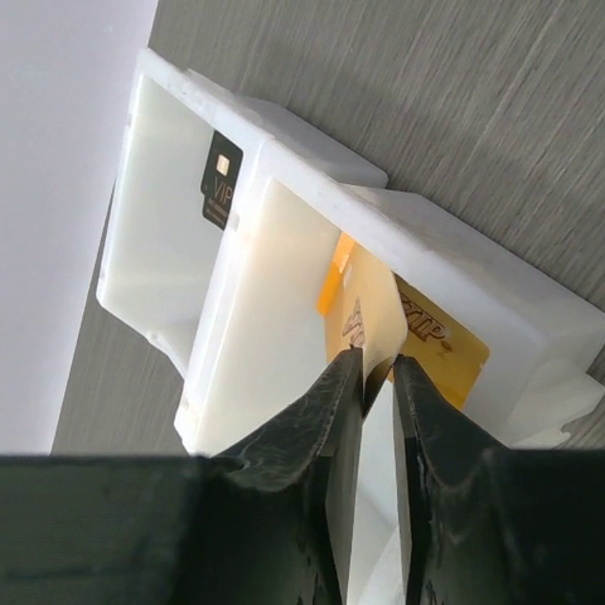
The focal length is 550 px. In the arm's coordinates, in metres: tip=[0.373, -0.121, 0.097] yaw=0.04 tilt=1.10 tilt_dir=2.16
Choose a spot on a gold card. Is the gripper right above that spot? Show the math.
Gold card: pixel (445, 343)
Spot straight below the gripper: (462, 355)
Error right in the picture ≈ -0.009 m
Error up in the picture ≈ 0.003 m
Picture right, in the arm's axes = (cos(yaw), sin(yaw)) = (cos(0.04), sin(0.04)) = (0.999, 0.040)
Picture up, in the arm's axes = (-sin(yaw), cos(yaw)) = (-0.040, 0.999)
Move = error right × picture right + error up × picture up = -0.009 × (0.999, 0.040) + 0.003 × (-0.040, 0.999) = (-0.009, 0.003) m
Target = tip + move = (0.373, -0.121) + (-0.009, 0.003) = (0.364, -0.118) m
Distance to move = √((-0.009)² + 0.003²) = 0.009 m
Lined up (within 0.02 m)? 0.009 < 0.02, so yes
